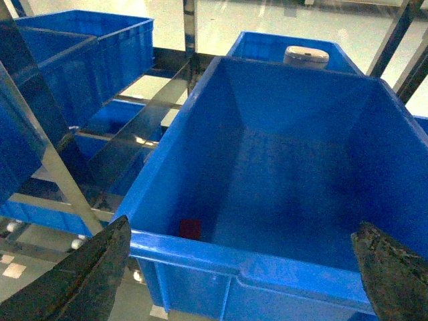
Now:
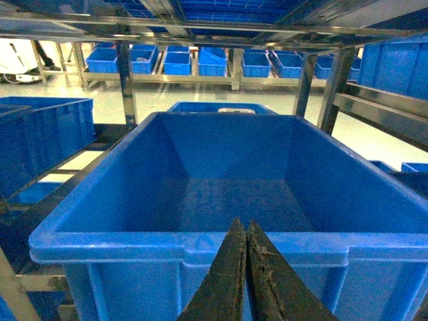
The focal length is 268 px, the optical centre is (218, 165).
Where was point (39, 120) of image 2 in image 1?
[103, 49]
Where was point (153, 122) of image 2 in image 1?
[216, 71]
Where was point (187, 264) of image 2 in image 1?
[241, 282]
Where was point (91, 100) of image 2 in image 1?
[151, 22]
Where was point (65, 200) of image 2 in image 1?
[137, 184]
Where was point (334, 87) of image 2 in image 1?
out of view
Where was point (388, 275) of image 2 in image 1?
out of view
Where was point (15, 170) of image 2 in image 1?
[84, 101]
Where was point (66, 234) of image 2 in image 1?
[137, 231]
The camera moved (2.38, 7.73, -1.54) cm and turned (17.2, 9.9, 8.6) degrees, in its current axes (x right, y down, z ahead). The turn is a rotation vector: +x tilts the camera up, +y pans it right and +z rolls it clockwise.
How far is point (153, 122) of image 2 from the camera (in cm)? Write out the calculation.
Match in image 1: (216, 71)
Lens distortion: small
With the camera's turn undone = (216, 71) rotated by (-17.2, -9.9, -8.6) degrees = (163, 159)
Parallax in y = 159 - 122 = 37 px
Pixels from centre = 159 - 165 = -6 px
Depth = (focal length * move down - pixels from centre * move ahead) / parallax = (268 * 7.73 - (-6) * (-1.54)) / 37 = (2071.64 - 9.24) / 37 = 2062.4 / 37 = 55.7 cm
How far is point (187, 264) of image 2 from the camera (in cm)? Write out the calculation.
Match in image 1: (241, 282)
Lens distortion: small
With the camera's turn undone = (241, 282) rotated by (-17.2, -9.9, -8.6) degrees = (222, 392)
Parallax in y = 392 - 264 = 128 px
Pixels from centre = 392 - 165 = 227 px
Depth = (focal length * move down - pixels from centre * move ahead) / parallax = (268 * 7.73 - 227 * (-1.54)) / 128 = (2071.64 - (-349.58)) / 128 = 2421.22 / 128 = 18.9 cm
